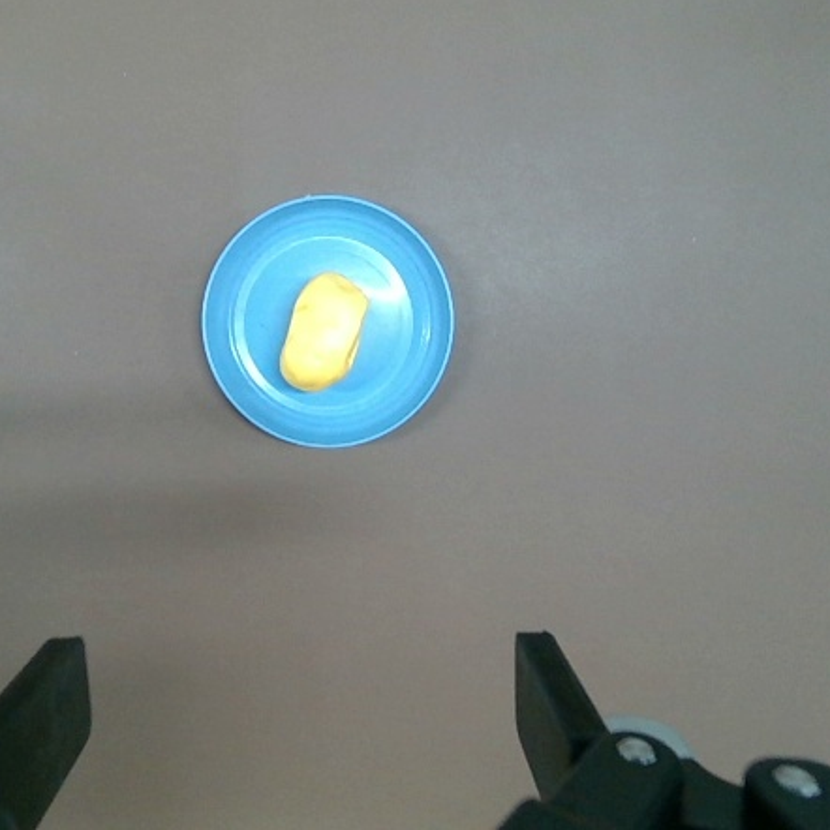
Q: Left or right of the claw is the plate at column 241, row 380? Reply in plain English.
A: In the photo, the plate at column 241, row 380 is found to the left of the gripper.
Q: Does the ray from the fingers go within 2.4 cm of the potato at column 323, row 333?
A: no
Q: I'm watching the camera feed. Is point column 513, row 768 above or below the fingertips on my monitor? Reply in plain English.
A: Point column 513, row 768 appears below the fingertips in the picture.
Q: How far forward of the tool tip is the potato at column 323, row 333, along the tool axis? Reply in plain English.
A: Looking down the gripper's axis, the fingertips are behind the potato at column 323, row 333 by 38.7 cm.
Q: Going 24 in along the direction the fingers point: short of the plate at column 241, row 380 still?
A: no
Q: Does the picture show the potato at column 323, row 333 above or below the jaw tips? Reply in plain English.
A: The potato at column 323, row 333 appears above the jaw tips in the picture.
